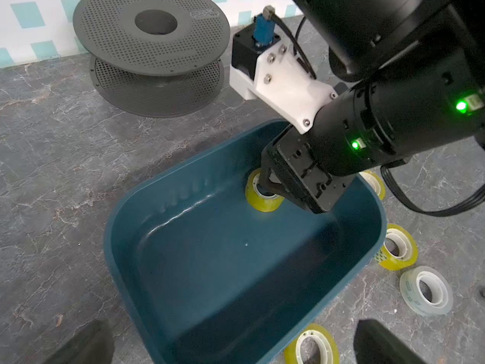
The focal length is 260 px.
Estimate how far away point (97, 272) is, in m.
0.248
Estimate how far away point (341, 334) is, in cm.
25.6
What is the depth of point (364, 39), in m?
0.120
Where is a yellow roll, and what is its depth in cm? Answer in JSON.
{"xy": [399, 261], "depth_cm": 28.4}
